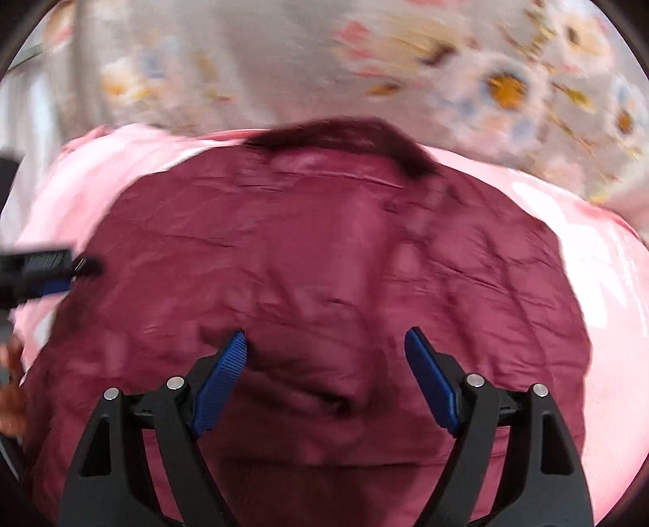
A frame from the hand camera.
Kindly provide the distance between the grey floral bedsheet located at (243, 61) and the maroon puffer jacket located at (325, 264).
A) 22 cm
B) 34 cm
B
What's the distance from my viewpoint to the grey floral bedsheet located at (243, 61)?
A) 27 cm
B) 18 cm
A
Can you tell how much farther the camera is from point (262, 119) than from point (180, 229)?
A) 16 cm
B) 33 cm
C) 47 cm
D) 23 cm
A
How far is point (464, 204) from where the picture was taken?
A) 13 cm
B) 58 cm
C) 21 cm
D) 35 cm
C
